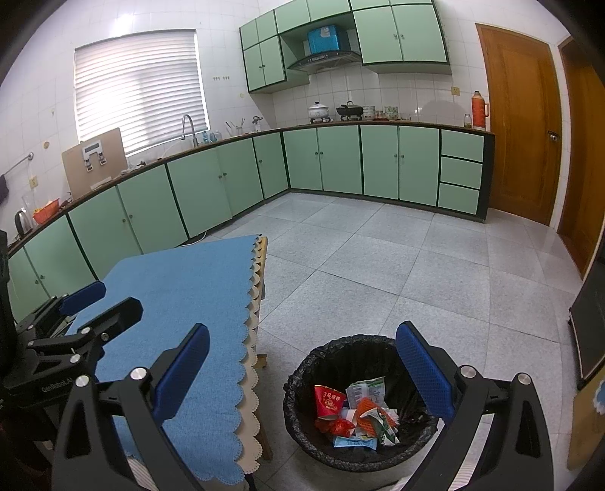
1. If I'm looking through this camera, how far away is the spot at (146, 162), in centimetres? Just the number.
157.2
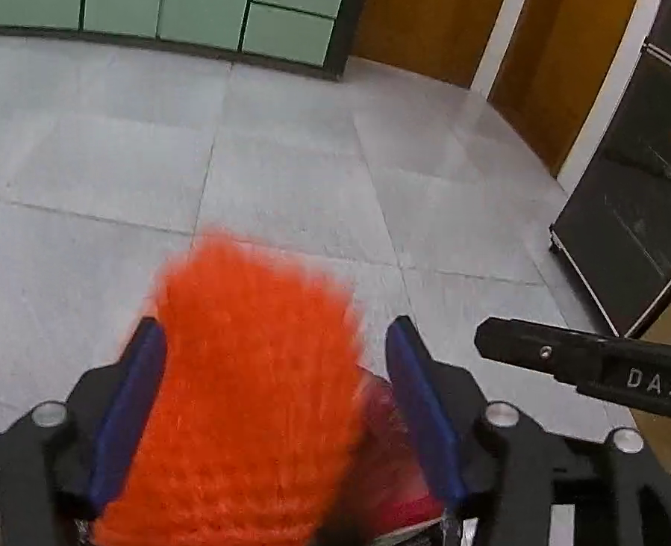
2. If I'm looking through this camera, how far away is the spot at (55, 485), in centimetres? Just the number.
6.1
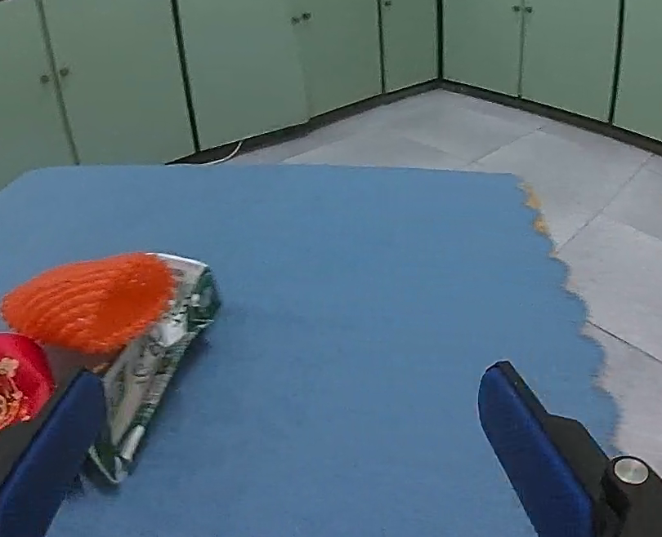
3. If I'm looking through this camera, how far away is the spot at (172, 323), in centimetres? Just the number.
26.2
